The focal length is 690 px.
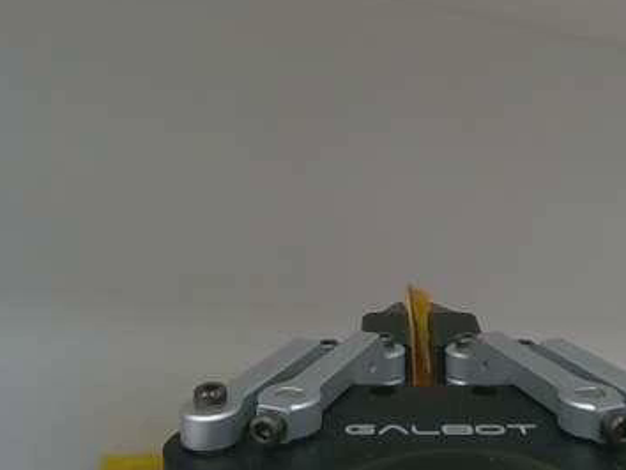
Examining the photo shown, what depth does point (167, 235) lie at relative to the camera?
0.416 metres

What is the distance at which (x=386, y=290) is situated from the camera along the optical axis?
17.67 inches

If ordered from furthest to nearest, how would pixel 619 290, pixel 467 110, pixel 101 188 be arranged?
pixel 619 290, pixel 467 110, pixel 101 188

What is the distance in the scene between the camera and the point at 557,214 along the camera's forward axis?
47.2 cm

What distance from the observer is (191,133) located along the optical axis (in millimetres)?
406

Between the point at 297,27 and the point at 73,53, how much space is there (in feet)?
0.414

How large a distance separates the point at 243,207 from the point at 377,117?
0.328 ft

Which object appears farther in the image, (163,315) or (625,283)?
(625,283)

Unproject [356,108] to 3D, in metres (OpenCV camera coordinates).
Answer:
(0.027, -0.079, 0.425)

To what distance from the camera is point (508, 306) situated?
18.49 inches

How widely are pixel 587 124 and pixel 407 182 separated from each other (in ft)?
0.463

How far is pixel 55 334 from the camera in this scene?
414mm

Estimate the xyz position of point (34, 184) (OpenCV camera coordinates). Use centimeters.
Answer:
(-15.2, -2.9, 39.5)

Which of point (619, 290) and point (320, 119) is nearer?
point (320, 119)

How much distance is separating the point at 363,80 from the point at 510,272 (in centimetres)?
16.7

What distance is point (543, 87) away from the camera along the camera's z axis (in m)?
0.451

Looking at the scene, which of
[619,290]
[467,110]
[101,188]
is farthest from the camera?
[619,290]

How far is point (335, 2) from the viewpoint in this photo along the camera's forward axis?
16.08 inches

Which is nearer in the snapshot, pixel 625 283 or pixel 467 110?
pixel 467 110

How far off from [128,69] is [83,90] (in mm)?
26

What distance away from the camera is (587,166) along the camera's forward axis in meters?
0.472

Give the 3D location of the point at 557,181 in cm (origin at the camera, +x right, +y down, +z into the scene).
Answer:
(17.1, -3.7, 46.7)

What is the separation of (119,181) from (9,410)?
14.2 centimetres
